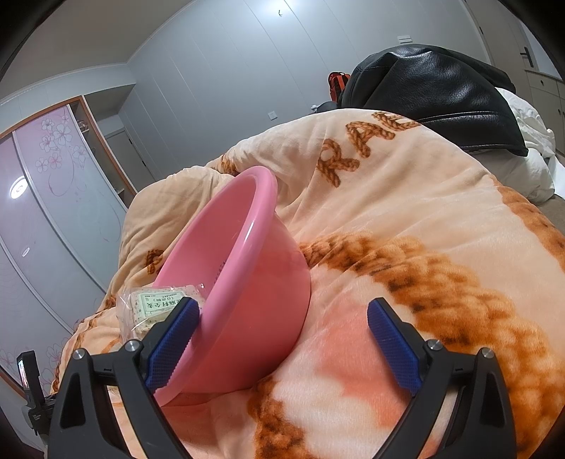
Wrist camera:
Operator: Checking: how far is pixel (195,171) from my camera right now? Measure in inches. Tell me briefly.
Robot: The distance between the lens and pixel (195,171) is 21.1 inches.
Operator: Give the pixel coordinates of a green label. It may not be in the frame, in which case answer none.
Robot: (156,308)
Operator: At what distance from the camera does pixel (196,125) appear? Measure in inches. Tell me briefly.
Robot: The camera sees pixel (196,125) at a depth of 94.3 inches.
